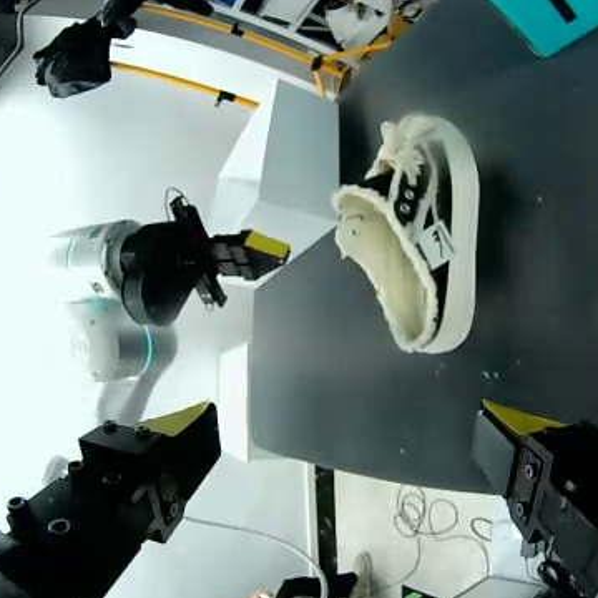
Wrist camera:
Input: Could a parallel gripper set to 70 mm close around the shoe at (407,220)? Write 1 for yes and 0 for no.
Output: 0
